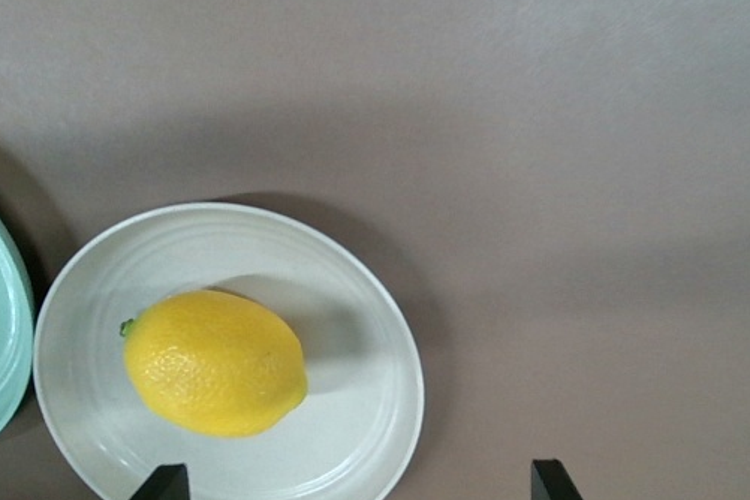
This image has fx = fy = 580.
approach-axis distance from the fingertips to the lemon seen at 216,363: 0.079 metres
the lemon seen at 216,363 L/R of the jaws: left
